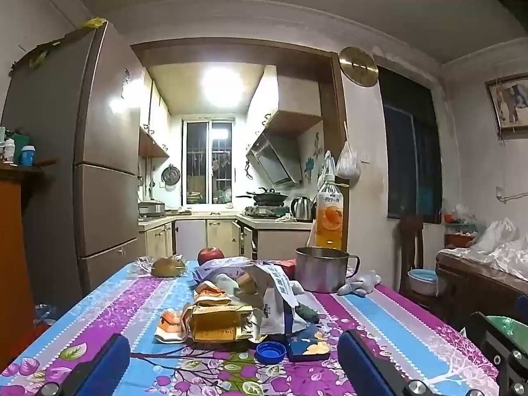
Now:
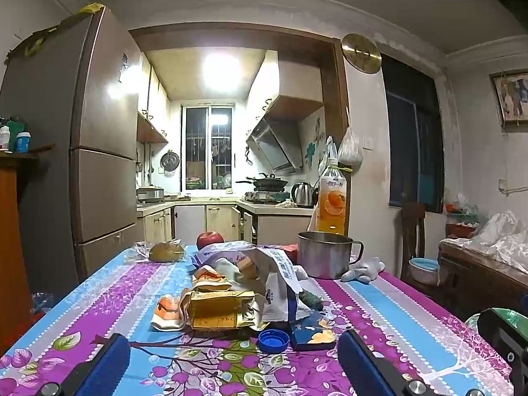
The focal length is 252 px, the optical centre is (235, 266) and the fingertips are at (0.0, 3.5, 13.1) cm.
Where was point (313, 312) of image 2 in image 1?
[309, 325]
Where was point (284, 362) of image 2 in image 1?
[281, 372]
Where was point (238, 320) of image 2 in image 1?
[237, 333]
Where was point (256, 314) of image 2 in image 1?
[254, 327]
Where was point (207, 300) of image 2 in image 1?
[207, 314]
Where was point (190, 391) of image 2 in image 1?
out of view
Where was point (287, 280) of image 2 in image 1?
[283, 294]
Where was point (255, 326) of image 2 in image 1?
[254, 339]
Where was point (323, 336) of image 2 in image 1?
[318, 347]
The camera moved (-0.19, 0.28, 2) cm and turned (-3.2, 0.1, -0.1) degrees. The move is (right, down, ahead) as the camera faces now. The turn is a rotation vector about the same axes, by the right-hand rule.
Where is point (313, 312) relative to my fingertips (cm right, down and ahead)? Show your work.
Match in image 1: (309, 325)
Lens distortion: small
Corrected for the turn = (309, 325) rotated by (3.2, -0.1, 0.1) degrees = (308, 310)
Parallax in x = 308 - 313 = -5 px, too small to triangulate
Depth by eye: about 36.7 cm
Right of the camera: about 12.0 cm
Down from the camera: about 7.1 cm
From the fingertips = (right, down, depth) - fingertips = (12.0, 7.1, 36.7) - (0.0, 3.5, 13.1) = (12.0, 3.6, 23.6) cm
Is that point where the fingertips would close? no
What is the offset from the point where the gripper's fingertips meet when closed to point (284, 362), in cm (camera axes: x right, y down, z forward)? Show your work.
Match in image 1: (281, 372)
Lens distortion: small
Corrected for the turn = (281, 372) rotated by (3.2, -0.1, 0.1) degrees = (279, 356)
Parallax in y = 356 - 362 = -6 px, too small to triangulate
Depth by eye: about 27.3 cm
Right of the camera: about 5.8 cm
Down from the camera: about 11.2 cm
From the fingertips = (right, down, depth) - fingertips = (5.8, 11.2, 27.3) - (0.0, 3.5, 13.1) = (5.8, 7.7, 14.2) cm
Is that point where the fingertips would close? no
